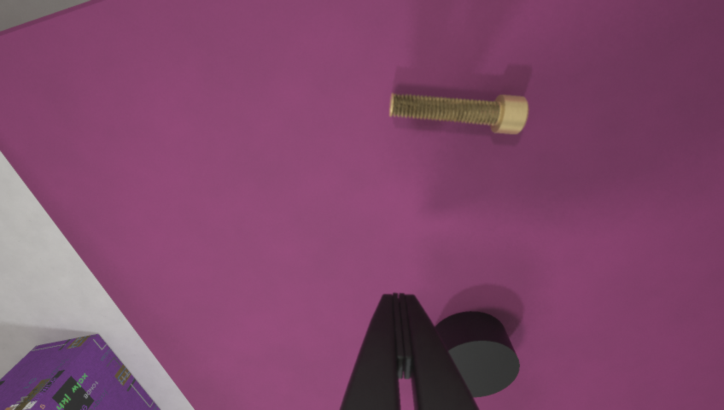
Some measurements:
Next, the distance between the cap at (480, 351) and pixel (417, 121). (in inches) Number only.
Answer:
5.0
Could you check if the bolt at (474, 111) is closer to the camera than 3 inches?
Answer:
nope
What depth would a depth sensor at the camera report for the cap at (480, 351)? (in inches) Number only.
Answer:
7.4
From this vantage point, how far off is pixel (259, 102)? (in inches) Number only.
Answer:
6.0
